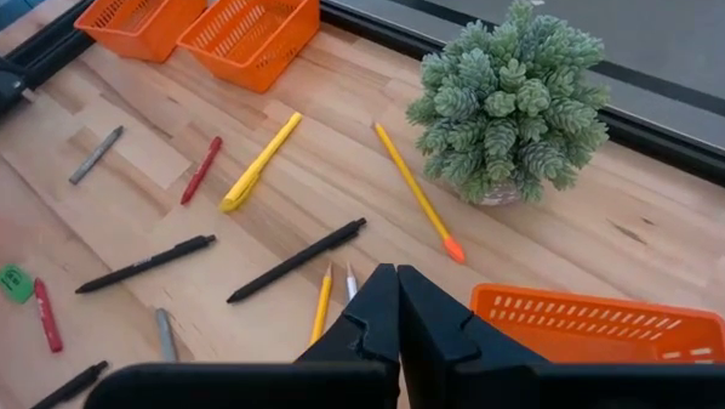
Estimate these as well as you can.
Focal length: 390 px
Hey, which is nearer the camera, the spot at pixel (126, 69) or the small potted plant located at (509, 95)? I'd say the small potted plant located at (509, 95).
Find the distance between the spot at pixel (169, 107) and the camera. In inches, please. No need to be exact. Maybe 19 inches.
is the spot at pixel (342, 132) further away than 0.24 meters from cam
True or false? True.
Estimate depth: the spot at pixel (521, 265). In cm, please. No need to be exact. The spot at pixel (521, 265) sits about 33 centimeters away.
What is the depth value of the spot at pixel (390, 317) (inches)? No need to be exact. The depth is 3 inches.
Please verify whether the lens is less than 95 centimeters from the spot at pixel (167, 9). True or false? True.
